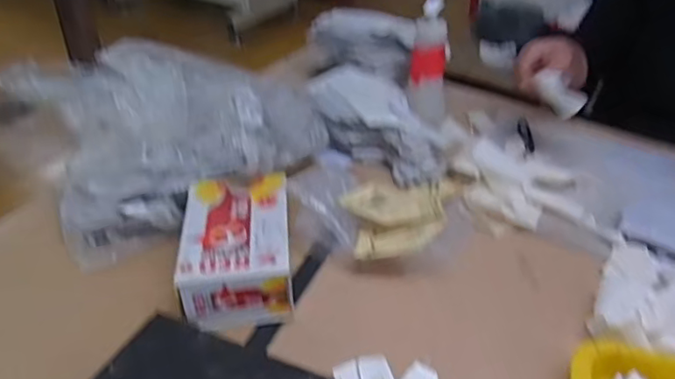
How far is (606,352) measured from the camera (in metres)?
0.537

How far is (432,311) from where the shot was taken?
0.625 metres

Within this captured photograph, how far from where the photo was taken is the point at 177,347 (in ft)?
1.867

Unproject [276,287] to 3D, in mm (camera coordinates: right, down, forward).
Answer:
(-58, 95, 599)

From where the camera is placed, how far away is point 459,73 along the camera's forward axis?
2.492m

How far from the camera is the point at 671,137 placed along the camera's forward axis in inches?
34.59

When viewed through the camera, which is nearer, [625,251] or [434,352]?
[434,352]

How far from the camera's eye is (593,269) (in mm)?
673

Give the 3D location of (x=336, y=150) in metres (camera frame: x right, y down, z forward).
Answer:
(0.000, -0.055, 0.849)

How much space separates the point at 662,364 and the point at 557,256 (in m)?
0.184

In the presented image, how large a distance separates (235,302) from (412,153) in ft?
1.040

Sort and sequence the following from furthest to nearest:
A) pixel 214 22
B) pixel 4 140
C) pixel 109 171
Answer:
pixel 214 22 → pixel 4 140 → pixel 109 171

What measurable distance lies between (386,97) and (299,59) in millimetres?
328

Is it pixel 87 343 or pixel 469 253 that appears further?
pixel 469 253

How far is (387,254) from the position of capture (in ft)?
2.114

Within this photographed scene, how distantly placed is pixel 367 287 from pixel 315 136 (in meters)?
0.244

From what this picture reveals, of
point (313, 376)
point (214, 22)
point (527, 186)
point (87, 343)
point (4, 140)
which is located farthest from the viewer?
point (214, 22)

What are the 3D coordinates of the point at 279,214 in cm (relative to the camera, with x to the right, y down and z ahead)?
(-5.9, 2.6, 64.6)

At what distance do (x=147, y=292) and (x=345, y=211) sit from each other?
0.736 feet

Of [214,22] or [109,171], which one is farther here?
[214,22]

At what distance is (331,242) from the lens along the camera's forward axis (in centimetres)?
67.4

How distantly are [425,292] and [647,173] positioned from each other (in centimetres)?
41.5

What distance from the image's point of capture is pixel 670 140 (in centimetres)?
88.0
